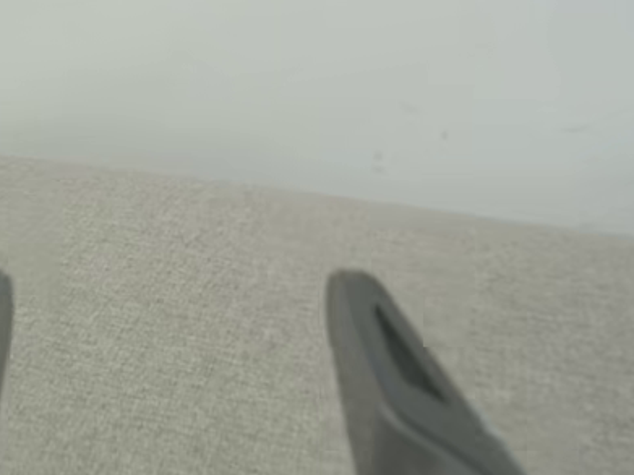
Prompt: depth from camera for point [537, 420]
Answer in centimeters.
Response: 24.7 centimeters

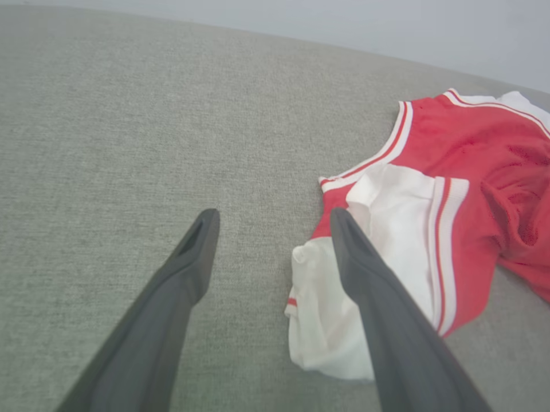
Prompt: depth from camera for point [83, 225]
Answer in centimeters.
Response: 15.5 centimeters

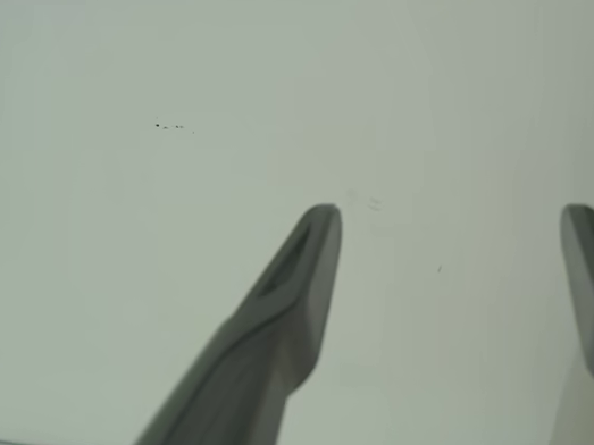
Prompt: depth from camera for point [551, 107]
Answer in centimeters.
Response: 56.1 centimeters

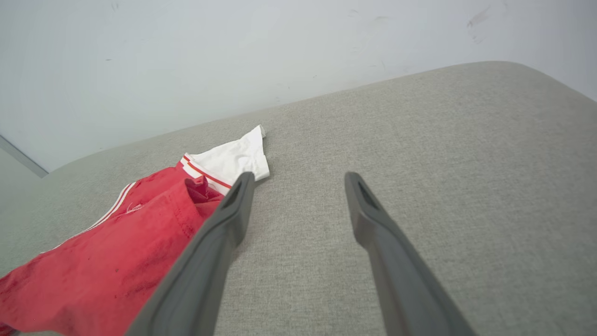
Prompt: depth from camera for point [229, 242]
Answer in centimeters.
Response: 7.7 centimeters

